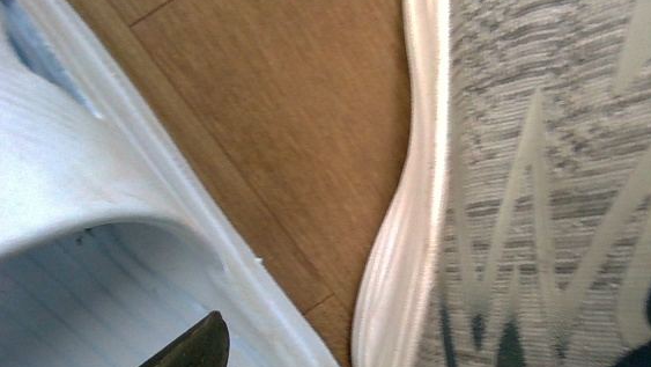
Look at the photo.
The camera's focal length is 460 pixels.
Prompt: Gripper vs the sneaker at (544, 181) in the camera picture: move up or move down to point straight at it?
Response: Needs to go up.

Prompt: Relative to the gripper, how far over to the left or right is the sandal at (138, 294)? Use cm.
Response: Close to 8 centimeters left.

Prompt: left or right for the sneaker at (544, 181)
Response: Right, as far as I can tell.

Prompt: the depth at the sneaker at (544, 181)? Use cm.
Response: Close to 9 centimeters.

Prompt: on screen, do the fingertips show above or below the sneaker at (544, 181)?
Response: The fingertips appear below the sneaker at (544, 181) in the image.

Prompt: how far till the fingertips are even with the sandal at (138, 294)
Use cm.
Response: The sandal at (138, 294): 3 centimeters.

